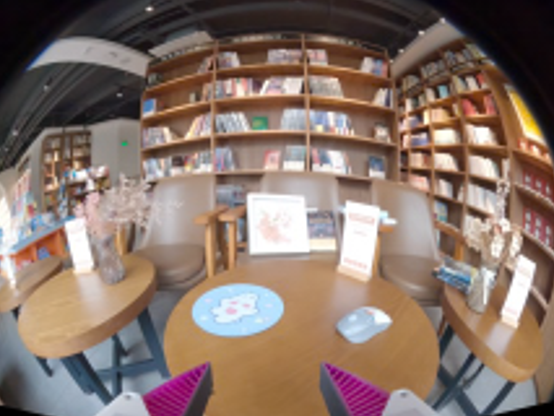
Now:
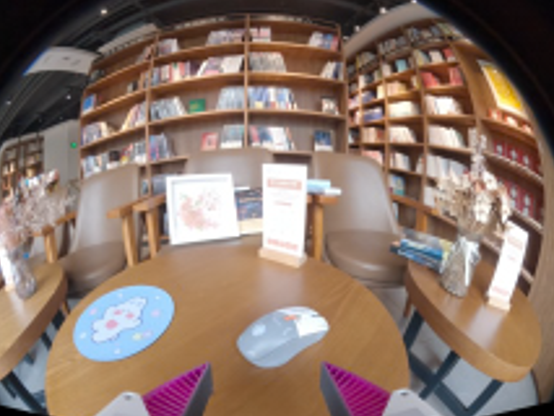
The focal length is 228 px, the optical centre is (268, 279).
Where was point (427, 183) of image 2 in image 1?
[467, 211]
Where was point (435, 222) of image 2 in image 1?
[470, 252]
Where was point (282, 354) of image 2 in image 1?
[364, 335]
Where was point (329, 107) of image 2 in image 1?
[381, 134]
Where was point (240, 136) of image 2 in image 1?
[302, 157]
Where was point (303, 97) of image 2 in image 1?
[358, 123]
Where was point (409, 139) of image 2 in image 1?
[452, 167]
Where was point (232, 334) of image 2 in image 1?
[330, 321]
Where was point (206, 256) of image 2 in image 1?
[295, 267]
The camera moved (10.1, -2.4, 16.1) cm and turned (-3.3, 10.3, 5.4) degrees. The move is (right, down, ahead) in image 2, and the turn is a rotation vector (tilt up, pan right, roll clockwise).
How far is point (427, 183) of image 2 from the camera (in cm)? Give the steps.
Same point in image 1: (467, 211)
Lens distortion: too large to triangulate
Estimated depth ~ 184.0 cm
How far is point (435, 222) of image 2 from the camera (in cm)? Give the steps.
Same point in image 1: (470, 252)
Lens distortion: too large to triangulate
Estimated depth ~ 194.5 cm
